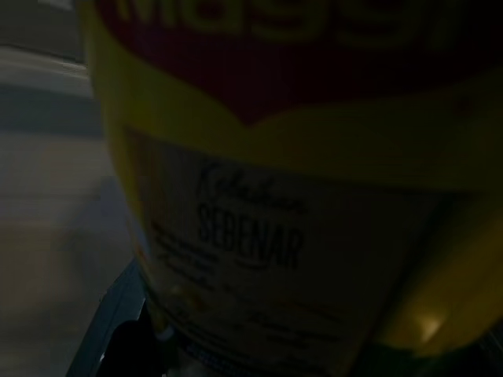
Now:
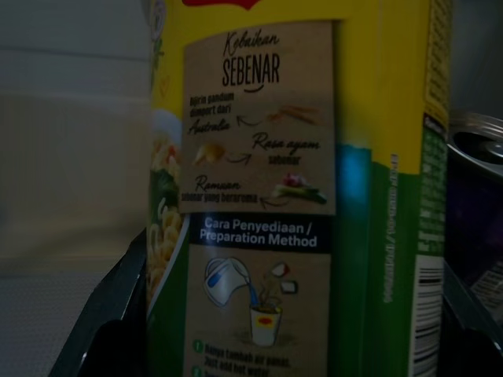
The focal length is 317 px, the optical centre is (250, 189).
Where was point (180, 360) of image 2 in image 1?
out of view
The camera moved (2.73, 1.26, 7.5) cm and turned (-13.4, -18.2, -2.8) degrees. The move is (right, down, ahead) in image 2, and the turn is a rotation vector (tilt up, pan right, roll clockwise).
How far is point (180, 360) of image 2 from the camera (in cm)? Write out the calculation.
Same point in image 1: out of view, so can't triangulate
Estimated depth ≈ 6.0 cm
